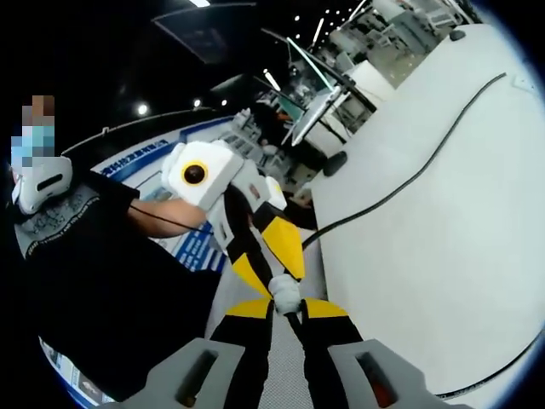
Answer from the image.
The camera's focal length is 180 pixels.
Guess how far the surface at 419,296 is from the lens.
0.140m
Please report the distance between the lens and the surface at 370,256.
0.241m
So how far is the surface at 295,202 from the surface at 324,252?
0.717m
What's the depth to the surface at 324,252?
0.351m
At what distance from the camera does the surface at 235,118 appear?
3.701m
